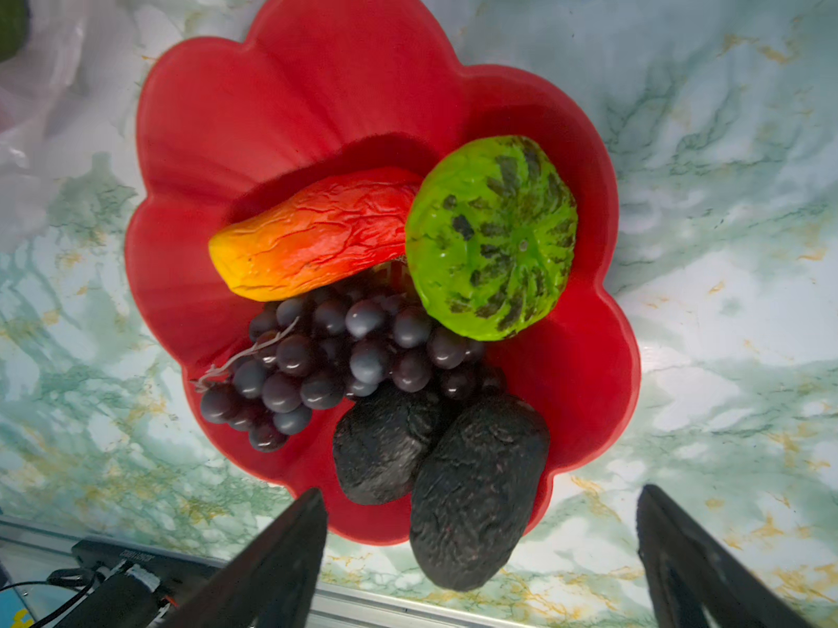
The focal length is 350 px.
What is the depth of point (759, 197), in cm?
15.4
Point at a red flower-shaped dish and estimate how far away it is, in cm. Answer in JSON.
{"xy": [275, 109], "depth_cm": 15.6}
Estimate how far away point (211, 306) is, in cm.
20.2
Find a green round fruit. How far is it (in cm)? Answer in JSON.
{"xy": [492, 236], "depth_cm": 11.3}
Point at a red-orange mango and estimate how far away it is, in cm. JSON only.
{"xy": [318, 234], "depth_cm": 15.6}
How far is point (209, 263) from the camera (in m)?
0.194
